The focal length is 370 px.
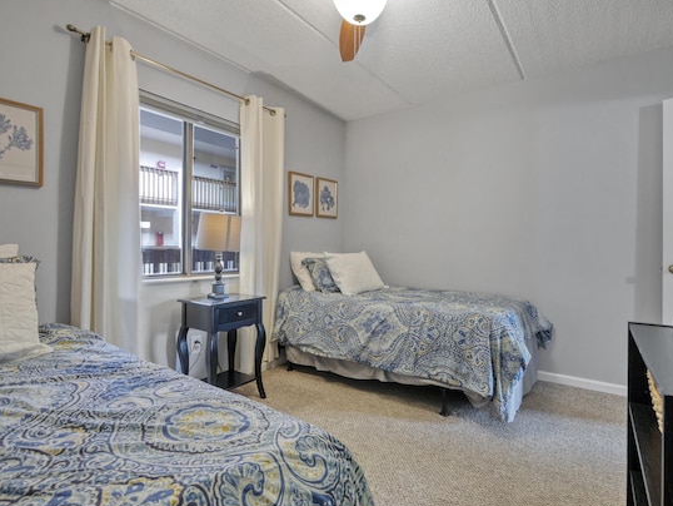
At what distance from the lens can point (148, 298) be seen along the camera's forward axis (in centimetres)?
258

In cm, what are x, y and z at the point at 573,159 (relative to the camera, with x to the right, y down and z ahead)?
(193, -76, 288)

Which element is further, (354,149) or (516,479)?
(354,149)

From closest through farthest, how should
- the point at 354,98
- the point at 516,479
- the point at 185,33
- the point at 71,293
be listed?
the point at 516,479
the point at 71,293
the point at 185,33
the point at 354,98

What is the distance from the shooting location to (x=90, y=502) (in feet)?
2.12

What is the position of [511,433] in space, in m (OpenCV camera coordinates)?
(1.05, 1.08, 2.19)

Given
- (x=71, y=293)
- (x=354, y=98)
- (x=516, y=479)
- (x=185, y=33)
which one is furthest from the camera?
(x=354, y=98)

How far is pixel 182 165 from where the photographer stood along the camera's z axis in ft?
9.40

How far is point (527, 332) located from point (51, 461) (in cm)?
267

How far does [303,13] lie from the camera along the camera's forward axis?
2253mm

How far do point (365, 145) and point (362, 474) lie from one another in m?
3.57

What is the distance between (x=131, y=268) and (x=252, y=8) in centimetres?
172

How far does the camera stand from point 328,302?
10.0 feet

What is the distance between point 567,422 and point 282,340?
2156mm

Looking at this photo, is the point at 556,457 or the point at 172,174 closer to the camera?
the point at 556,457

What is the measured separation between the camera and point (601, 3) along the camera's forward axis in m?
2.05

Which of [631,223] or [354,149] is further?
[354,149]

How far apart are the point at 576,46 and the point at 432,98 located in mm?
1257

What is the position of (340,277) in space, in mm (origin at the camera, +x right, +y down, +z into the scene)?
(48, 209, 3260)

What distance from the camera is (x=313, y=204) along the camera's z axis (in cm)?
381

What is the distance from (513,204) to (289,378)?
7.94 feet

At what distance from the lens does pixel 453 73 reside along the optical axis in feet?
9.76

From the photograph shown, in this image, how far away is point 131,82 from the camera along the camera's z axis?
227 centimetres
